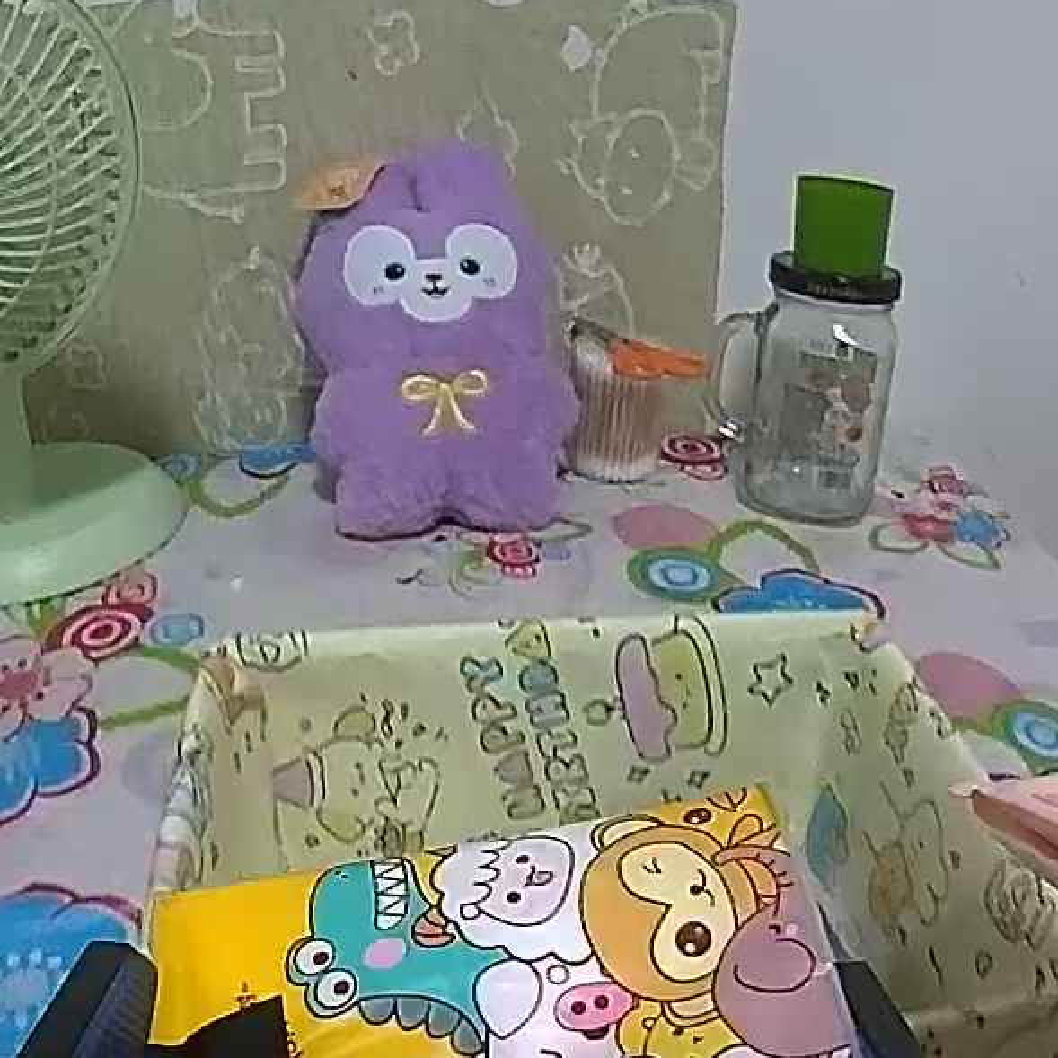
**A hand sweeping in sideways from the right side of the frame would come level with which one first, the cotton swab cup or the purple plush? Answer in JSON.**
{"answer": "the cotton swab cup"}

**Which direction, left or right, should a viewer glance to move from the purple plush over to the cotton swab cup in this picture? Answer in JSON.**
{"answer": "right"}

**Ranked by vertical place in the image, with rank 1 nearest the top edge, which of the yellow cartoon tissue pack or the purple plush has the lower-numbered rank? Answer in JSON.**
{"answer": "the purple plush"}

